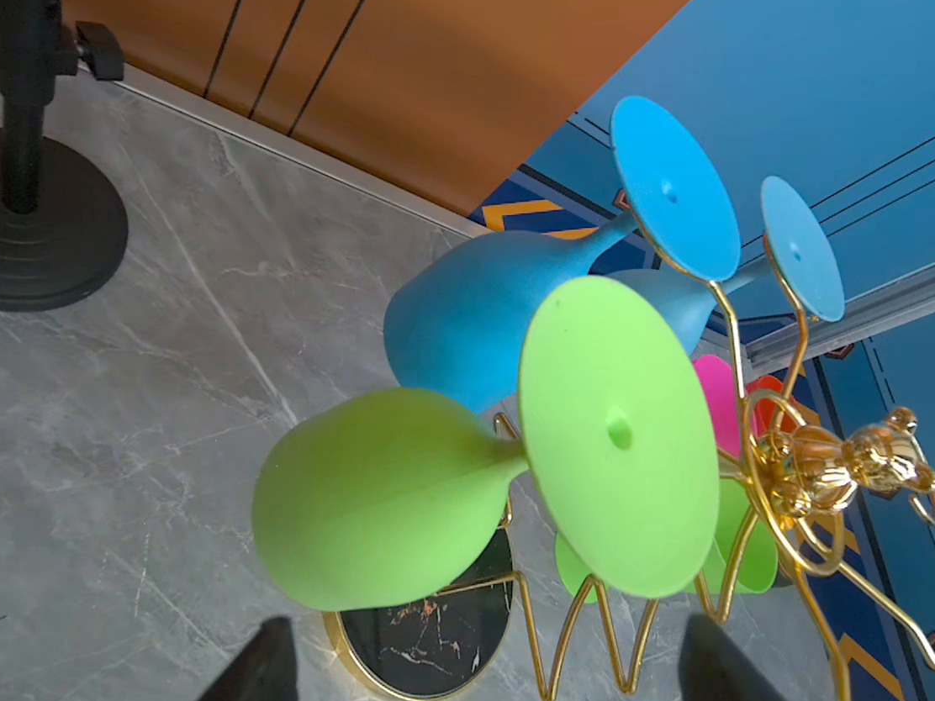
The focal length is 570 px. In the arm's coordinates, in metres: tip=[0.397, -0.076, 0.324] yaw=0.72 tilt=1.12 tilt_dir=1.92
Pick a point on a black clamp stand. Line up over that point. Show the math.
Black clamp stand: at (3, 215)
Where the gripper would land: (139, 678)
Error right in the picture ≈ -0.133 m
Error up in the picture ≈ 0.217 m
Picture right, in the arm's axes = (cos(yaw), sin(yaw)) = (cos(0.72), sin(0.72)) = (0.752, 0.659)
Picture up, in the arm's axes = (-sin(yaw), cos(yaw)) = (-0.659, 0.752)
Move = error right · picture right + error up · picture up = -0.133 · (0.752, 0.659) + 0.217 · (-0.659, 0.752) = (-0.243, 0.076) m
Target = tip + move = (0.397, -0.076) + (-0.243, 0.076) = (0.154, 0.000) m
Length of the move = √((-0.243)² + 0.076²) = 0.255 m
Lined up to begin with (within 0.02 m)? 0.255 ≥ 0.02, so no
